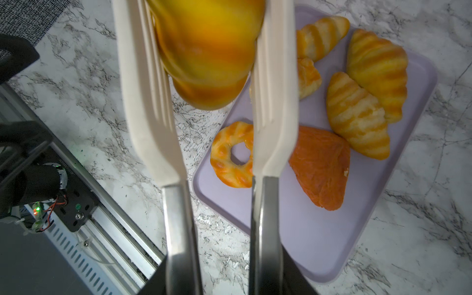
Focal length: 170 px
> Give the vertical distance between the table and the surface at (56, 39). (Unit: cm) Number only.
0.0
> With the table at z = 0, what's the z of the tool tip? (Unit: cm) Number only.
19.9
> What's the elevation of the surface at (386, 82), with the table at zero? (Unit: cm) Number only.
4.4
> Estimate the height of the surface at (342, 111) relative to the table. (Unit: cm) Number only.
3.8
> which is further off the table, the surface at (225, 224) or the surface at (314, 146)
surface at (314, 146)
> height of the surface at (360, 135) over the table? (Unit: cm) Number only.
3.9
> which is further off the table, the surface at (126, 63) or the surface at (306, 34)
surface at (126, 63)
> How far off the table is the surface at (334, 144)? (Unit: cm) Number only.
4.2
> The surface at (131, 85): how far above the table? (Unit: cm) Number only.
25.1
